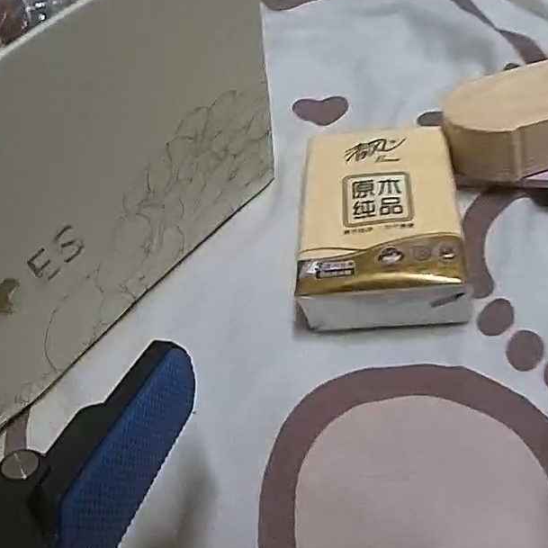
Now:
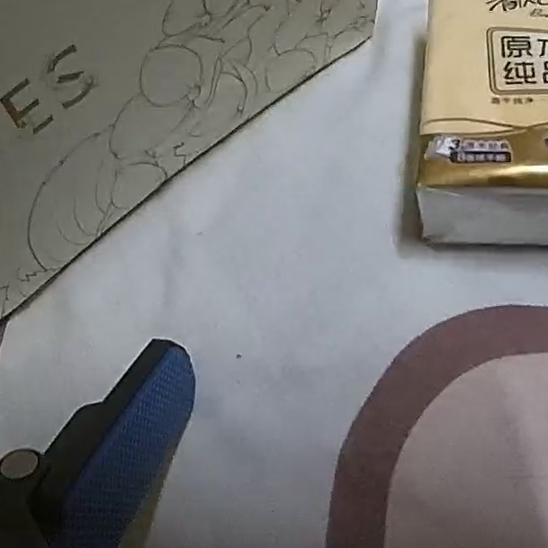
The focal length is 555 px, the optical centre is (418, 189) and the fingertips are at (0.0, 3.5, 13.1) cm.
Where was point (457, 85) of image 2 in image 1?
[321, 223]
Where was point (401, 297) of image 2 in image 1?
[295, 369]
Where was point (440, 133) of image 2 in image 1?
[309, 259]
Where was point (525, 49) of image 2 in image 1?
[369, 190]
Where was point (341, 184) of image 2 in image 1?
[251, 293]
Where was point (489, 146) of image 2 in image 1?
[341, 265]
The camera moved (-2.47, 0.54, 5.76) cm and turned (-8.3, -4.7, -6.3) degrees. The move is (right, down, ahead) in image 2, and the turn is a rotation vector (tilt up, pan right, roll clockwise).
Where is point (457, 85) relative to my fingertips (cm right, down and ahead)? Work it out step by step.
Same point in image 1: (321, 223)
Lens distortion: small
With the camera's turn undone = (321, 223) rotated by (8.3, 4.7, 6.3) degrees = (368, 134)
Disparity in x = 368 − 457 = -89 px
Pixels from centre = 368 − 418 = -50 px
Depth = (focal length × move right − pixels from centre × move ahead) ÷ disparity = (555 × (-2.47) − (-50) × 5.76) ÷ (-89) = (-1370.85 − (-288)) ÷ (-89) = -1082.85 ÷ (-89) = 12.2 cm
Right of the camera = (x − centre x) × depth ÷ focal length = (457 − 418) × 12.2 ÷ 555 = 0.9 cm
Down from the camera = (y − centre y) × depth ÷ focal length = (85 − 189) × 12.2 ÷ 555 = -2.3 cm
From the fingertips = (right, down, depth) − fingertips = (0.9, -2.3, 12.2) − (0.0, 3.5, 13.1) = (0.9, -5.8, -0.9) cm
Would the fingertips close on that exact spot? no
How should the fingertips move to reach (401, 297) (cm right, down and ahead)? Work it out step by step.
Same point in image 1: (295, 369)
Lens distortion: too large to triangulate
Depth ≈ 11.5 cm
Right of the camera = (x − centre x) × depth ÷ focal length = (401 − 418) × 11.5 ÷ 555 = -0.4 cm
Down from the camera = (y − centre y) × depth ÷ focal length = (297 − 189) × 11.5 ÷ 555 = 2.2 cm
From the fingertips = (right, down, depth) − fingertips = (-0.4, 2.2, 11.5) − (0.0, 3.5, 13.1) = (-0.4, -1.3, -1.6) cm
Would the fingertips close on that exact spot? maybe
